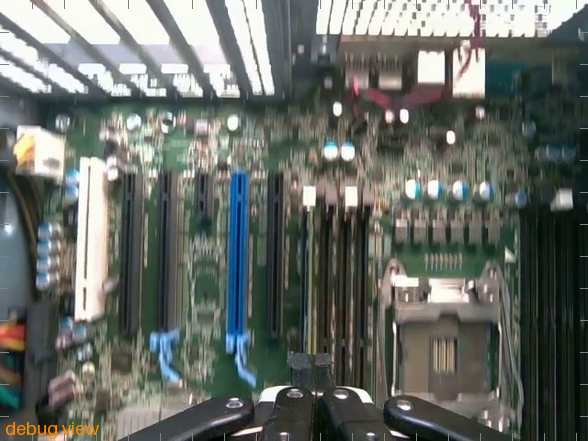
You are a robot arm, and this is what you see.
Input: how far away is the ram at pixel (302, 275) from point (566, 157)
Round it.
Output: ~16 centimetres.
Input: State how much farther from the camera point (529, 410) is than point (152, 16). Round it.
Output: ~7 centimetres.
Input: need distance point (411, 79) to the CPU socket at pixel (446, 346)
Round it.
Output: ~15 centimetres.
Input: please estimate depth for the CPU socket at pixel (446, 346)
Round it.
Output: ~20 centimetres.
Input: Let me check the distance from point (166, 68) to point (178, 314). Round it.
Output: ~13 centimetres.
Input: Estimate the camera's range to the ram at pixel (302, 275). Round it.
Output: ~21 centimetres.
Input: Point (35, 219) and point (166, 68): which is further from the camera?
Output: Point (35, 219).
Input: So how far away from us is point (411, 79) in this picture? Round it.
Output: ~19 centimetres.
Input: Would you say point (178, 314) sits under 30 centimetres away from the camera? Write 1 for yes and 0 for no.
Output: 1
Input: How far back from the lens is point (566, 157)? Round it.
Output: ~20 centimetres.
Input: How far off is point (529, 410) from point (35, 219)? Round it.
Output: ~30 centimetres.
